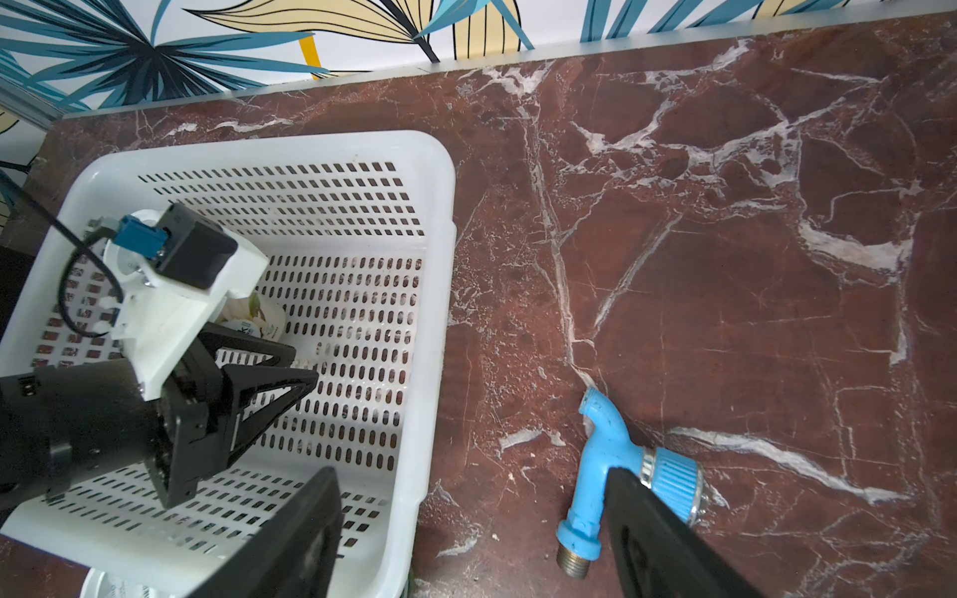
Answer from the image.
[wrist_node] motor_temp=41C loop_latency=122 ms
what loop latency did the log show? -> 122 ms
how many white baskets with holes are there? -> there's one.
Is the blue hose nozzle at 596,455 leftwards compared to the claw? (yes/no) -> No
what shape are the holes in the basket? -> they're small elongated slots with rounded ends.
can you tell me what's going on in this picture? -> a black robot gripper with a camera mount hangs over a white plastic basket on a reddish-brown marbled surface, with a blue tap-like fitting lying to the right and a leaf-patterned backdrop behind.
